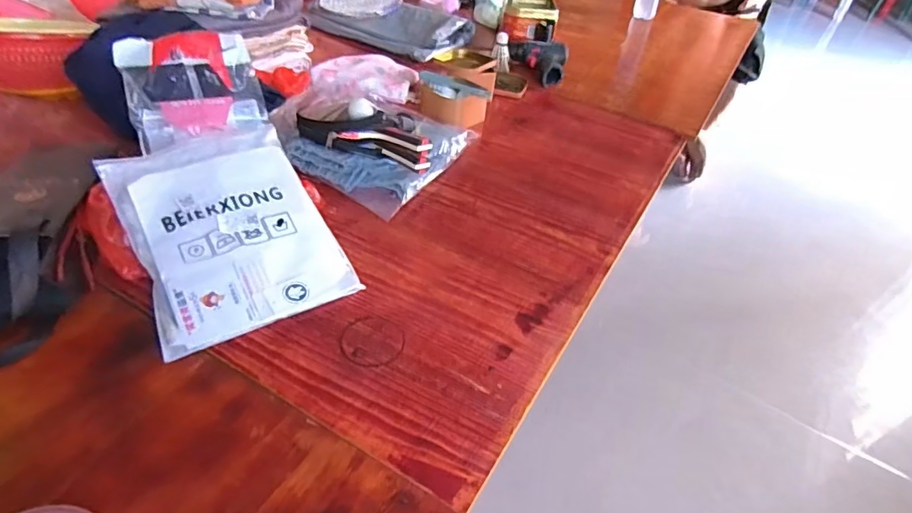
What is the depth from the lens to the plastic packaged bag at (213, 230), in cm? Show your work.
Opposite edges: (158, 344), (355, 270)
Actual size parallel to the image plane ≈ 26.7 cm
Size in pixels = √((355 - 158)² + (344 - 270)²) = 210 px
Focal length ≈ 510 px
Distance from the camera = focal length × actual size / size in pixels = 510 × 26.7 / 210 = 64.8 cm
